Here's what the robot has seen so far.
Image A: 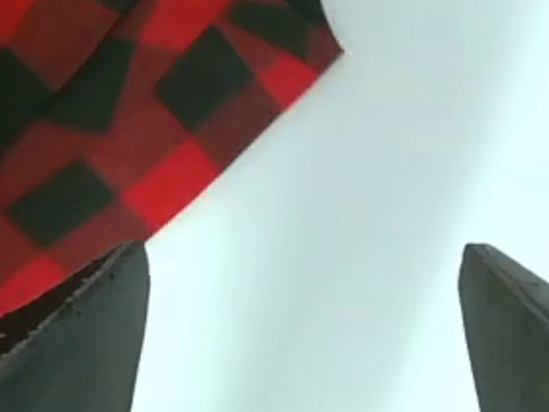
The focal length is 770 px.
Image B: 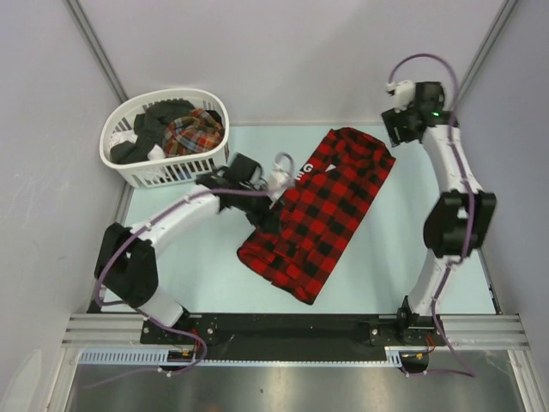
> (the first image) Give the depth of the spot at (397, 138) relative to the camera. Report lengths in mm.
372 mm.
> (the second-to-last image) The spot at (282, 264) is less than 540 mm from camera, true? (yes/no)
Yes.
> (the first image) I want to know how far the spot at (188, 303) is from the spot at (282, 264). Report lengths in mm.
47 mm.
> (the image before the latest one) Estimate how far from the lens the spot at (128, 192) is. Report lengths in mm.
331 mm.
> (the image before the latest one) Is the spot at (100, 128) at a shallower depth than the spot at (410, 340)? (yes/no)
Yes.
